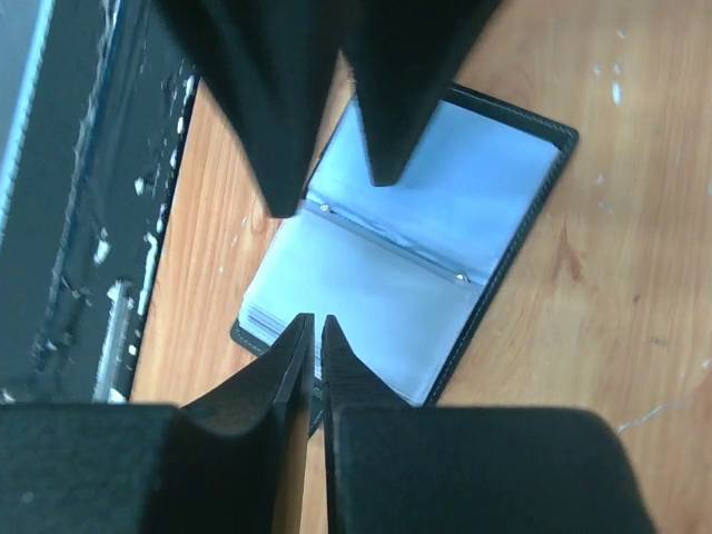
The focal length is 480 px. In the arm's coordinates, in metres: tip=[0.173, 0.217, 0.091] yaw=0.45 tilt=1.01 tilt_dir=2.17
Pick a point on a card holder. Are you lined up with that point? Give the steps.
Card holder: at (388, 258)
Spot straight below the gripper: (361, 327)
Offset right in the picture ≈ 0.015 m
Offset up in the picture ≈ 0.031 m
Picture right, in the arm's axes = (cos(yaw), sin(yaw)) = (cos(0.45), sin(0.45)) = (0.900, 0.435)
Picture up, in the arm's axes = (-sin(yaw), cos(yaw)) = (-0.435, 0.900)
Move = offset right × picture right + offset up × picture up = 0.015 × (0.900, 0.435) + 0.031 × (-0.435, 0.900) = (0.000, 0.034) m
Target = tip + move = (0.173, 0.217) + (0.000, 0.034) = (0.173, 0.251) m
Length of the move = √(0.000² + 0.034²) = 0.034 m
Lined up (within 0.02 m)? 0.034 ≥ 0.02, so no
